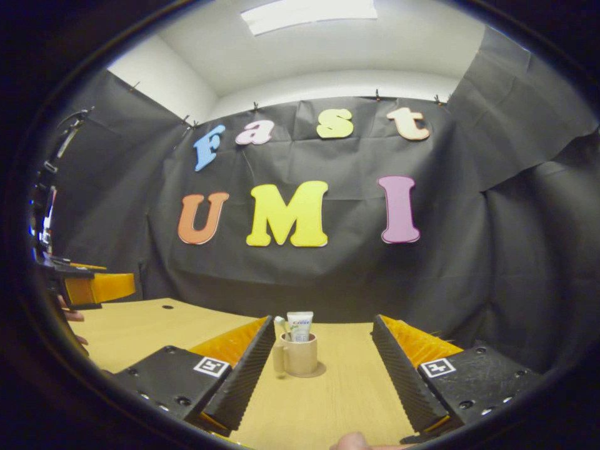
| pixel <426, 320> distance from viewpoint (mm) | 554 |
| sensor-to-round coaster near <317, 373> distance (mm) | 303 |
| the black cloth wall near <489, 250> / pixel <245, 252> distance (mm) | 1026 |
| the black cloth wall near <489, 250> camera range (mm) | 521 |
| range to pixel <306, 169> (mm) | 886 |
| pixel <174, 284> vs pixel <175, 217> nearer | pixel <174, 284> |
